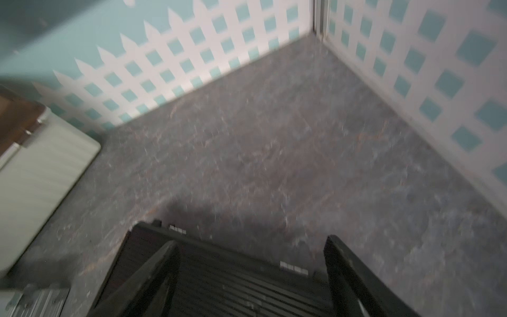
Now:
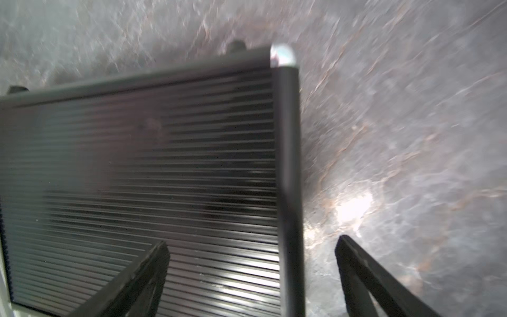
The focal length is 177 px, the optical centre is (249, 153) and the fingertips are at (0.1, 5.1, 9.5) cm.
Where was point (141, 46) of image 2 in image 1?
[237, 213]
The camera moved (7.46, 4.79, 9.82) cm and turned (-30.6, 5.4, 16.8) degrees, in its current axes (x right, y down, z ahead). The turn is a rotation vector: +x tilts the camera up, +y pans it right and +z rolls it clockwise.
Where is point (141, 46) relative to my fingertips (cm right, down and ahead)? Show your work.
In image 1: (237, 213)
Lens distortion: small
With the camera's turn undone = (237, 213) rotated by (30.6, -5.4, -16.8) degrees = (224, 121)
Shift in x = 224 - 141 = 83 px
Pixels from centre = 224 - 249 = -25 px
Depth = (focal length · move right - pixels from centre · move ahead) / shift = (177 · 7.46 - (-25) · 9.82) / 83 = (1320.42 - (-245.5)) / 83 = 1565.92 / 83 = 18.9 cm
Right of the camera ≈ -11.6 cm
Down from the camera ≈ -10.6 cm
From the fingertips = (right, down, depth) - fingertips = (-11.6, -10.6, 18.9) - (0.1, 5.1, 9.5) = (-11.7, -15.7, 9.4) cm
Is that point where the fingertips would close? no
